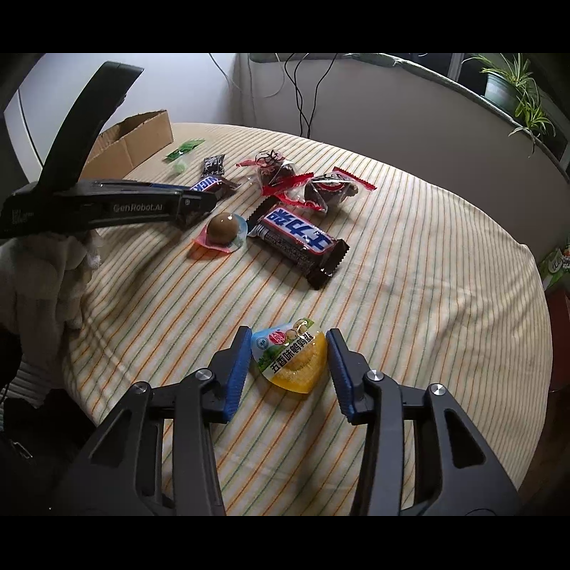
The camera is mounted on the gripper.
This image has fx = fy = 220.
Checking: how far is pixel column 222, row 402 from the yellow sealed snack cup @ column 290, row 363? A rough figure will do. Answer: 5 centimetres.
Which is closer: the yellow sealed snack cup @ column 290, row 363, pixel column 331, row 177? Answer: The yellow sealed snack cup @ column 290, row 363.
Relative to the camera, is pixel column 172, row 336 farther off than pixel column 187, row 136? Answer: Nope.
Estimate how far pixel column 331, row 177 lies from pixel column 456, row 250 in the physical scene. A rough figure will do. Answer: 15 centimetres.
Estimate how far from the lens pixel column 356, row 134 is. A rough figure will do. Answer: 48 centimetres.
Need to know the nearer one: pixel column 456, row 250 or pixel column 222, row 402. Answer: Pixel column 222, row 402.
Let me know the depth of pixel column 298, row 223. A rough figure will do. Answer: 15 centimetres.
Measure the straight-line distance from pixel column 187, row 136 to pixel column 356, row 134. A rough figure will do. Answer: 43 centimetres.
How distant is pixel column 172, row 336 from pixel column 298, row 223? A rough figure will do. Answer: 12 centimetres.
